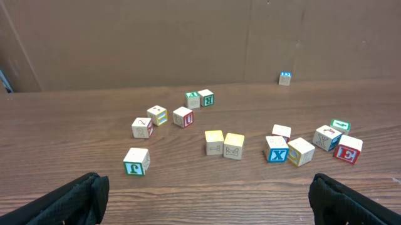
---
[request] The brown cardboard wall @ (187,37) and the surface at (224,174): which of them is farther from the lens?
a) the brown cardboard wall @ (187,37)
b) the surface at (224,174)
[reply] a) the brown cardboard wall @ (187,37)
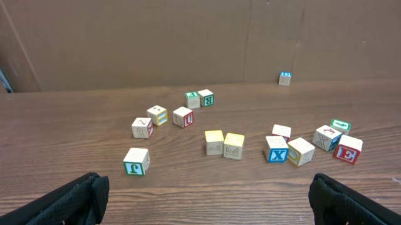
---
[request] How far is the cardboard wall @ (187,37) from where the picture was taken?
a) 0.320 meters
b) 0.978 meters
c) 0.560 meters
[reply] c) 0.560 meters
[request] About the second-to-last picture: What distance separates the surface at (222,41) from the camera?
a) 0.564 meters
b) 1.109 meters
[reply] a) 0.564 meters
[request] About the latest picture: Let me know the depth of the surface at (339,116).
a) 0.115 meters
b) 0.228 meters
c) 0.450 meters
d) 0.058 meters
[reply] c) 0.450 meters
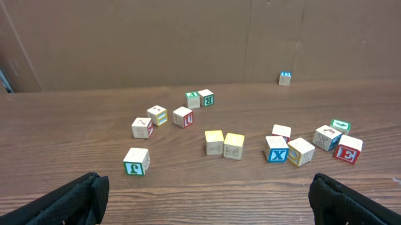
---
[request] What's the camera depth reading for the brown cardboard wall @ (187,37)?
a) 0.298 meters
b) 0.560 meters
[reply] b) 0.560 meters
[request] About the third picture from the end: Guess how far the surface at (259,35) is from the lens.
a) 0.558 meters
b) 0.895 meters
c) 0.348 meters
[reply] a) 0.558 meters
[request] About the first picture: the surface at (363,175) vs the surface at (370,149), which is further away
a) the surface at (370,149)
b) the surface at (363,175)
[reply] a) the surface at (370,149)
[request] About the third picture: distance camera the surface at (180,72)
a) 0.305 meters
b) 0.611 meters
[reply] b) 0.611 meters
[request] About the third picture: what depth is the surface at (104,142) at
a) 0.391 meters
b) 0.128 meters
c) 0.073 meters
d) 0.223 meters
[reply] a) 0.391 meters
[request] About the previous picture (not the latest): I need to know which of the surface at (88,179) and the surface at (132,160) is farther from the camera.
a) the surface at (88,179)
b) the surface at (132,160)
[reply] b) the surface at (132,160)
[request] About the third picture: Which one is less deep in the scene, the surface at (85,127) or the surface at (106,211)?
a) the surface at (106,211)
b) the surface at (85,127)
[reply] a) the surface at (106,211)
